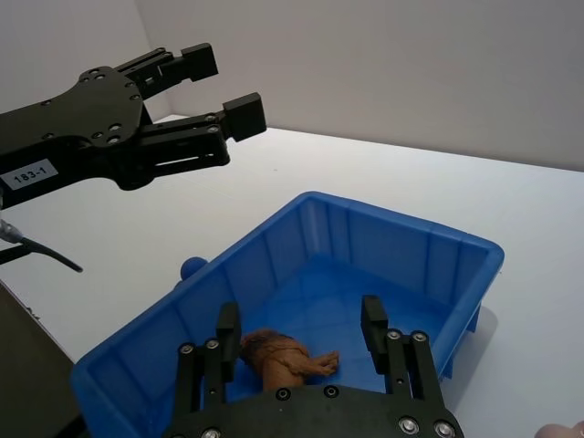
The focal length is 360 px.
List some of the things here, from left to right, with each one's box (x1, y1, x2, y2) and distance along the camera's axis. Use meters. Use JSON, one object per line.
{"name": "blue plastic bin", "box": [71, 193, 504, 438], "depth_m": 0.352}
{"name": "blue ball", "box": [181, 256, 208, 280], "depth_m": 0.325}
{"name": "brown cloth bundle", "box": [241, 329, 339, 391], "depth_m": 0.237}

